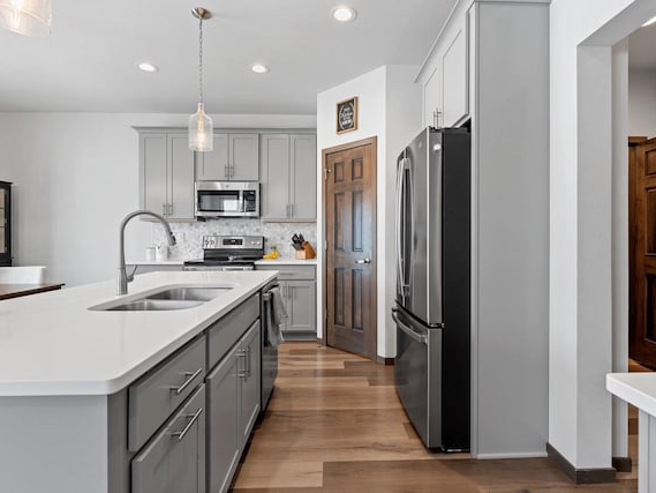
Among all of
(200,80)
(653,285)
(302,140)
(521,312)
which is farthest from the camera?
(302,140)

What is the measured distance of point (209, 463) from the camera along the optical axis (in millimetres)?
1407

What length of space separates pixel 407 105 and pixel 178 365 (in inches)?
130

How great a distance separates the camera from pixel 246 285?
224 centimetres

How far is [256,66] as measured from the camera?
3.71 m

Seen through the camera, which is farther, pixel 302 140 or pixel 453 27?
pixel 302 140

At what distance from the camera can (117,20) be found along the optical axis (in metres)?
2.96

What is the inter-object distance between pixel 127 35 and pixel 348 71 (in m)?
1.90

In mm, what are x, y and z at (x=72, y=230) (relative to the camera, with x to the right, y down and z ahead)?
(-3227, -204, 5086)

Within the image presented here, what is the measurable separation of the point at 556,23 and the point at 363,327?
2826 mm

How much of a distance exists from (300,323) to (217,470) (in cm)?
307

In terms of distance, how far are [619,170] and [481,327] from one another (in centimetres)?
102

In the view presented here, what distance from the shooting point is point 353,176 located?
4.03 meters

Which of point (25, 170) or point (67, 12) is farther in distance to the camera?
point (25, 170)

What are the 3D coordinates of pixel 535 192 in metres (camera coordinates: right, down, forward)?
(1.10, -0.29, 2.09)

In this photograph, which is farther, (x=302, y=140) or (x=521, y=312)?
(x=302, y=140)

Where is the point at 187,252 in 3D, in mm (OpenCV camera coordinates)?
(-1803, 74, 5145)

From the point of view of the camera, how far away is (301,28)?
306cm

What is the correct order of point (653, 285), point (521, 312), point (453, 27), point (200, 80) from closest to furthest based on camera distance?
1. point (521, 312)
2. point (453, 27)
3. point (653, 285)
4. point (200, 80)

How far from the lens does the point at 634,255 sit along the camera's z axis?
3.45m

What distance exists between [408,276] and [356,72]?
7.80 ft

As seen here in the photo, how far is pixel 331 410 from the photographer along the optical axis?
2697 mm

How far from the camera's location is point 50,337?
1.06m
